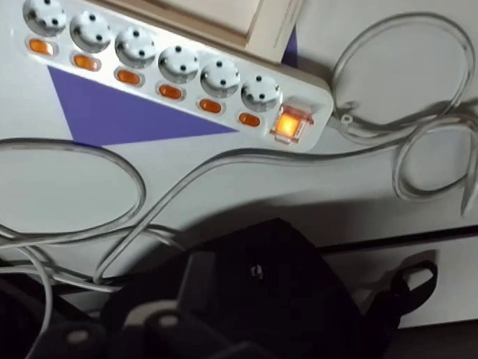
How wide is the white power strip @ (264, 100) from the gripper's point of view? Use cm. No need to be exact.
~7cm
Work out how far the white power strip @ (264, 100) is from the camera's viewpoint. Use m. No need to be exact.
~0.53m
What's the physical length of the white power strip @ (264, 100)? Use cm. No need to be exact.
~31cm
